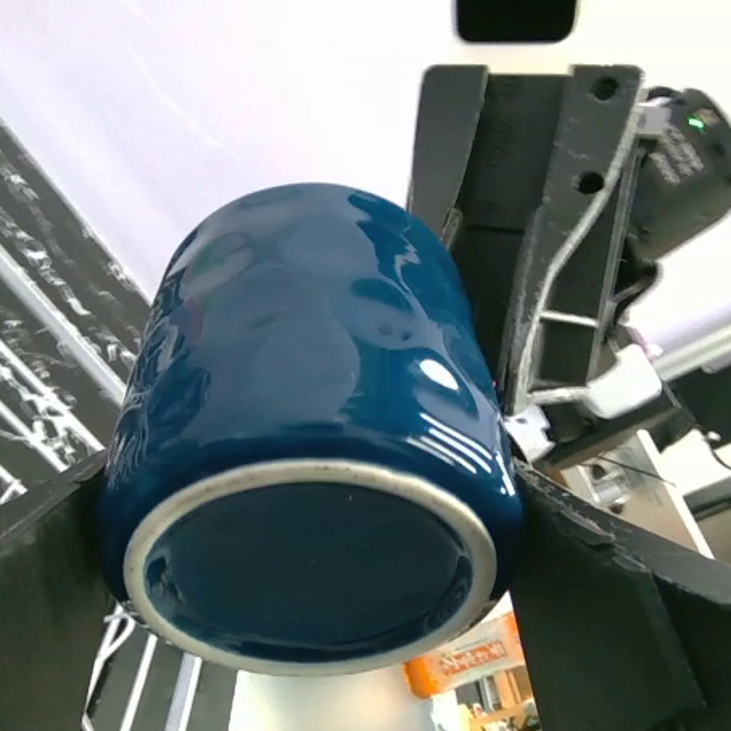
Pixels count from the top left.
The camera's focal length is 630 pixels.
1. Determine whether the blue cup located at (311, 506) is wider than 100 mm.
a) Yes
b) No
b) No
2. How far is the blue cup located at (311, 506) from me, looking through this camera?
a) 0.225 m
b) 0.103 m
b) 0.103 m
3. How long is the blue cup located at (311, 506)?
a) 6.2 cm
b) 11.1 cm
b) 11.1 cm
